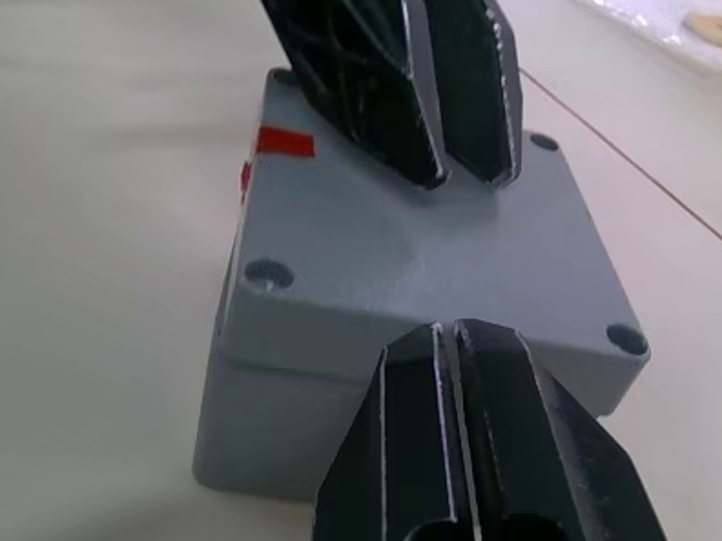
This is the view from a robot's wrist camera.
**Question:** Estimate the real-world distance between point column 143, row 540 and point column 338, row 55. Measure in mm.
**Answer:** 91

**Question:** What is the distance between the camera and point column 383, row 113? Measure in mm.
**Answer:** 129

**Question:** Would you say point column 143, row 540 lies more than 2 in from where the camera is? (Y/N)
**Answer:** Y

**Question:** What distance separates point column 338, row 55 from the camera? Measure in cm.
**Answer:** 13.0

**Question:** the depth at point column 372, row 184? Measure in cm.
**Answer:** 12.3

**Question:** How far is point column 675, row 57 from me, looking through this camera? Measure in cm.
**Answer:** 46.3

